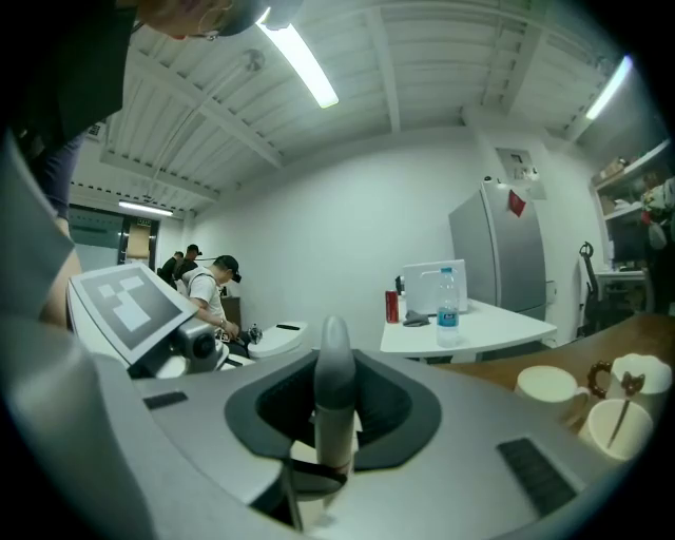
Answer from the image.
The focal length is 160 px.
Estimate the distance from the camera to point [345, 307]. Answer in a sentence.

The depth at point [345, 307] is 1.71 meters.

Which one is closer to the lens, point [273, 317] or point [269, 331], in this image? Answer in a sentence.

Comparing how far point [273, 317] and point [269, 331] are from the camera, the nearer is point [269, 331].

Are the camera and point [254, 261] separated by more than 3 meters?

no

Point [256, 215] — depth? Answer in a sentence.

The photo places point [256, 215] at a depth of 2.29 meters.

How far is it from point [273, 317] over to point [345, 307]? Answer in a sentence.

Point [273, 317] and point [345, 307] sit about 1.06 meters from each other.

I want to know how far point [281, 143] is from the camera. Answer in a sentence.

The depth of point [281, 143] is 1.89 meters.

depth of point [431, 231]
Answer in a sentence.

The camera is separated from point [431, 231] by 1.41 meters.

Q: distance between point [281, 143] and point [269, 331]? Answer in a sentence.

As the crow flies, point [281, 143] to point [269, 331] is 2.47 meters.

